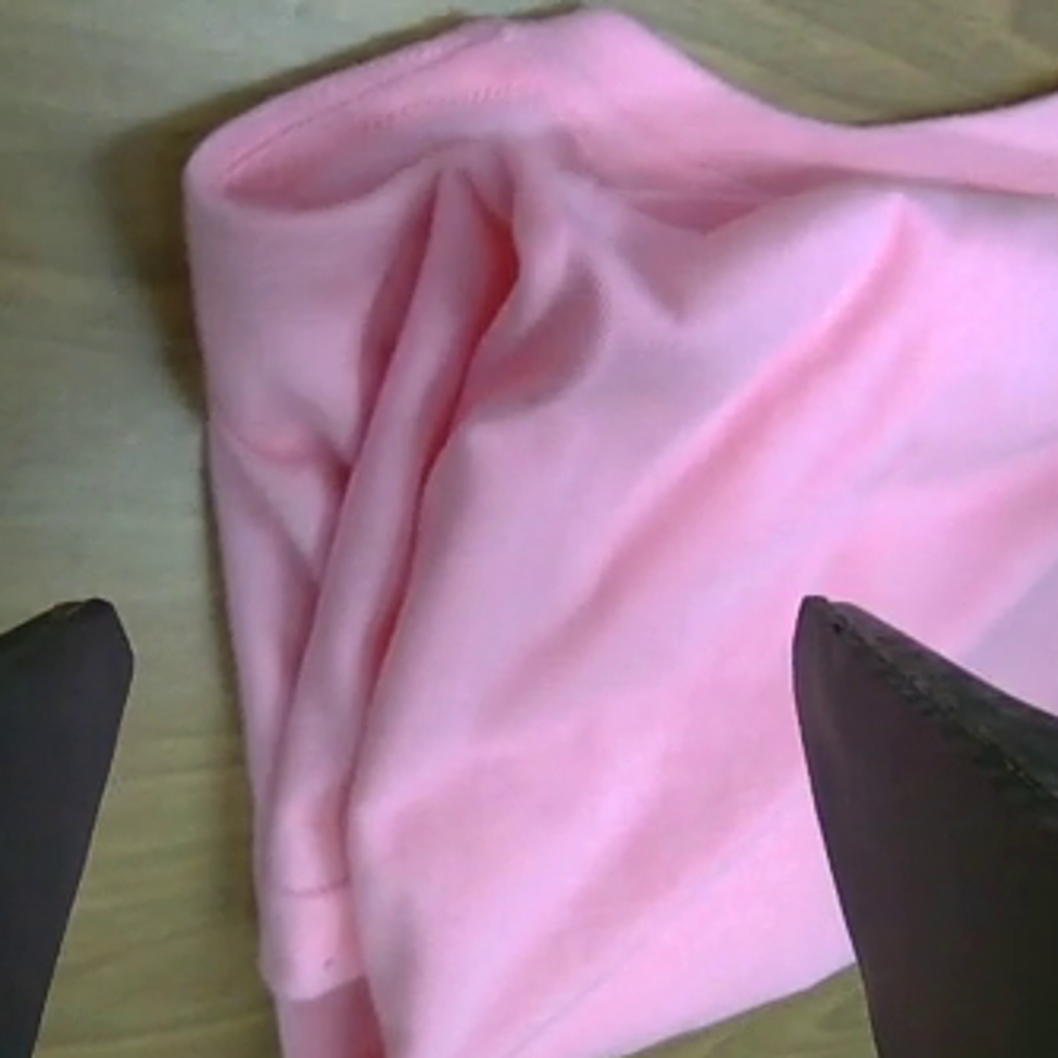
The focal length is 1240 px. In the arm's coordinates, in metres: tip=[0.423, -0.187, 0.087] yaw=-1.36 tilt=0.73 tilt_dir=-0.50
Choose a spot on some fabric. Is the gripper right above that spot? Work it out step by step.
Fabric: pixel (606, 359)
Where the gripper would land: (267, 468)
Offset right in the picture ≈ 0.049 m
Offset up in the picture ≈ 0.017 m
Picture right, in the arm's axes = (cos(yaw), sin(yaw)) = (cos(-1.36), sin(-1.36)) = (0.209, -0.978)
Picture up, in the arm's axes = (-sin(yaw), cos(yaw)) = (0.978, 0.209)
Move = offset right × picture right + offset up × picture up = 0.049 × (0.209, -0.978) + 0.017 × (0.978, 0.209) = (0.027, -0.044) m
Target = tip + move = (0.423, -0.187) + (0.027, -0.044) = (0.450, -0.231) m
Distance to move = √(0.027² + (-0.044)²) = 0.052 m
Lined up (within 0.02 m)? 0.052 ≥ 0.02, so no
